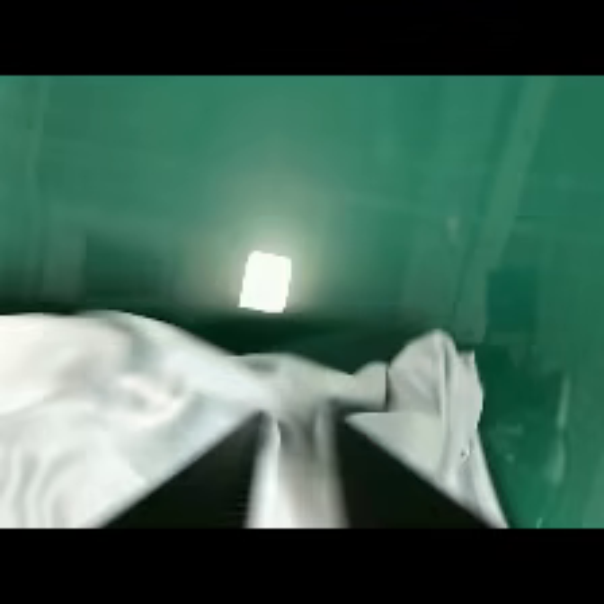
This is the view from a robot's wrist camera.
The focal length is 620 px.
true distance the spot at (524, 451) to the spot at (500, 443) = 0.010 m
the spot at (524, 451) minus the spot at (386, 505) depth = 0.141 m
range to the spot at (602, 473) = 0.245 m
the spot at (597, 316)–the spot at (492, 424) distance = 0.058 m
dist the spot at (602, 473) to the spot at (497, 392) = 0.050 m
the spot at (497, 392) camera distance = 0.252 m
